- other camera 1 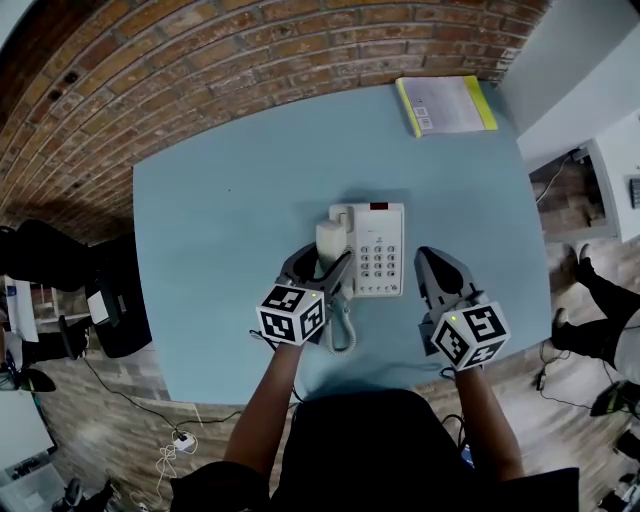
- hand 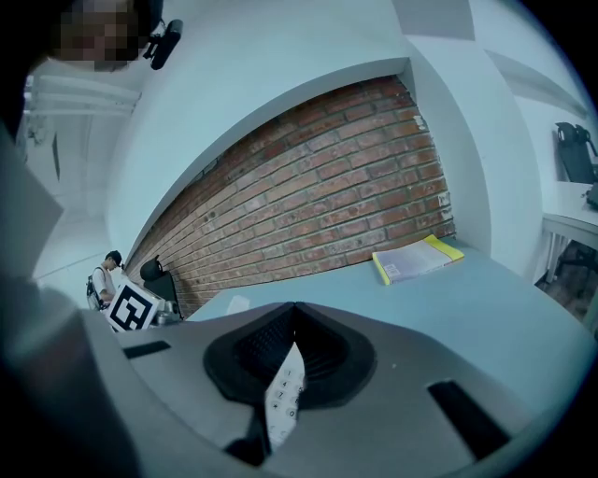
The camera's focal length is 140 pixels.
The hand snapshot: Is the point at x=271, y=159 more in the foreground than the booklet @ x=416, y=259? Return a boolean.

False

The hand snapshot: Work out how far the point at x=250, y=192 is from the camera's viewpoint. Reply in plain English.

The point at x=250, y=192 sits 0.600 m from the camera.

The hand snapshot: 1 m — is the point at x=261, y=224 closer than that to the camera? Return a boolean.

True

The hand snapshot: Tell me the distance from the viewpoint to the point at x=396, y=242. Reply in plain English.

Looking through the camera, the point at x=396, y=242 is about 0.479 m away.

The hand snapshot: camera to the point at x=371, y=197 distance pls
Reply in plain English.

By my estimate, the point at x=371, y=197 is 0.471 m from the camera.

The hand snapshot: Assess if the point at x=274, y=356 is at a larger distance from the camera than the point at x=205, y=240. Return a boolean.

False

